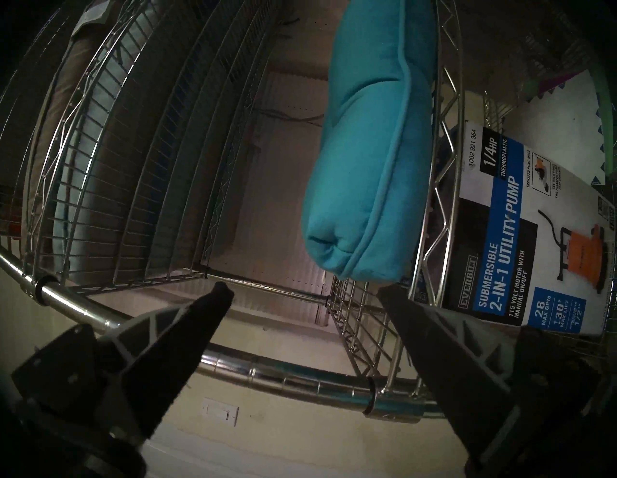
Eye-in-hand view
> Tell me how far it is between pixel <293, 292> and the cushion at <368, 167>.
48.9 cm
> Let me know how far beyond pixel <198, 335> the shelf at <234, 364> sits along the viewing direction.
8.1 cm
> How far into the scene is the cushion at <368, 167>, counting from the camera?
14.8 cm
